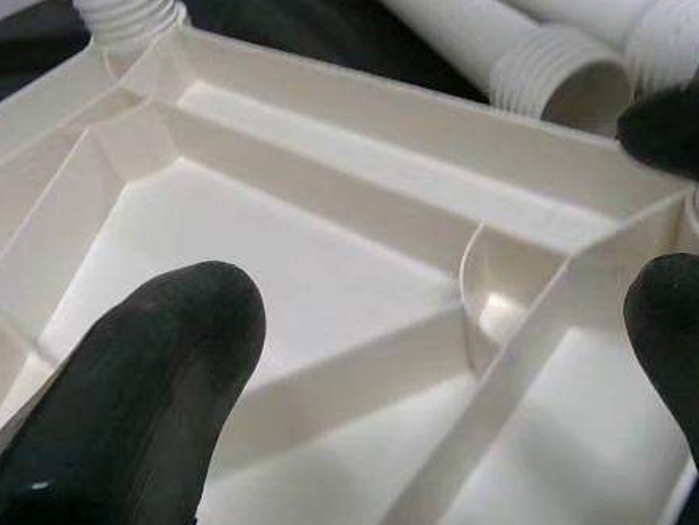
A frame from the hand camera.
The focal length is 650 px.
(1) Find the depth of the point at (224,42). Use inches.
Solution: ~10.9 inches.
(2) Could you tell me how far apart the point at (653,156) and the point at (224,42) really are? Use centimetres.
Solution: ~20.4 centimetres.
